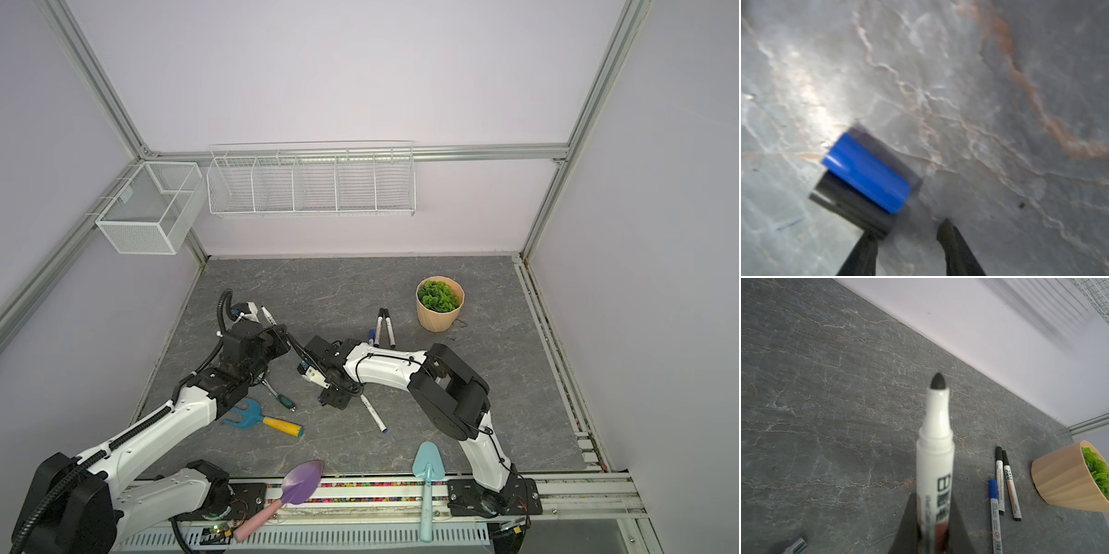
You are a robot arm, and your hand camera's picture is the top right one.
the dark cap near column 849, row 204 alignment move from the tool axis: left: 2.3 centimetres, then up: 2.5 centimetres
shift to point the gripper at the blue cap near column 868, row 176: left: 1.5 centimetres, then up: 3.5 centimetres
the dark cap near column 849, row 204 depth estimate: 8.0 centimetres
